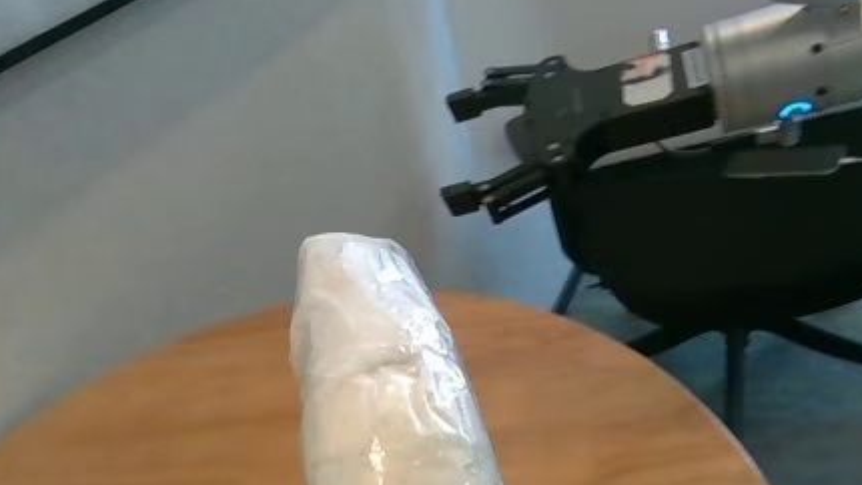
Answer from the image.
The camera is 31.9 centimetres above the table.
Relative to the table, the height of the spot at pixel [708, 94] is 15.2 centimetres.
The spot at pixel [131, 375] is 0.0 centimetres above the table.
